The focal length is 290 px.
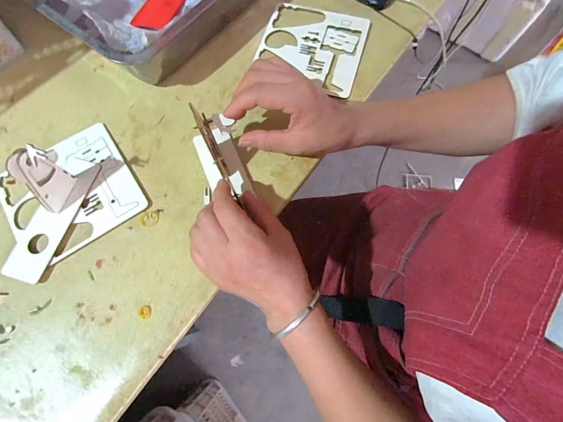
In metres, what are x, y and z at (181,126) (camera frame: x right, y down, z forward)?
(-0.129, -0.109, 0.371)

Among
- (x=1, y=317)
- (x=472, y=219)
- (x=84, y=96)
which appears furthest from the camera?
(x=84, y=96)

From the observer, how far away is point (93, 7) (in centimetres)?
42.3

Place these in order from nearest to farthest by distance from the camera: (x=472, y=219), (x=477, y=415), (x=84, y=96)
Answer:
(x=477, y=415), (x=472, y=219), (x=84, y=96)

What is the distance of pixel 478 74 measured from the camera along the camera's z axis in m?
1.37

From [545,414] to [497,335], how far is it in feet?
0.15

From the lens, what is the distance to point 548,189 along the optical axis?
0.20 metres

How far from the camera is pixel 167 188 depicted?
345 mm

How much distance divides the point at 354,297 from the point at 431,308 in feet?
0.55

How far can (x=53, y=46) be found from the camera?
1.379 ft

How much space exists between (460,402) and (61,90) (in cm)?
55.7

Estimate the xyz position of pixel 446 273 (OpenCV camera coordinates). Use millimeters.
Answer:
(138, 52, 241)

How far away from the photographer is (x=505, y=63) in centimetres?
145.0

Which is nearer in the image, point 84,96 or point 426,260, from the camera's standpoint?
point 426,260

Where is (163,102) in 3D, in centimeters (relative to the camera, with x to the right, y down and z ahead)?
(-15.8, -14.5, 38.6)

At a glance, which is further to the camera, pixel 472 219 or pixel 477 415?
pixel 472 219

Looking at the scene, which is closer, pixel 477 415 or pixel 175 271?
pixel 477 415

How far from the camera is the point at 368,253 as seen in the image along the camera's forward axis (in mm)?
433

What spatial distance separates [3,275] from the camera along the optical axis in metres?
0.31

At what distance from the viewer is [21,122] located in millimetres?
386

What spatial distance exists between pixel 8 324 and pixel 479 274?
1.460 ft

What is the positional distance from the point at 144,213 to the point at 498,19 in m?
1.45

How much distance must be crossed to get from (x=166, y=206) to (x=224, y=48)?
257mm
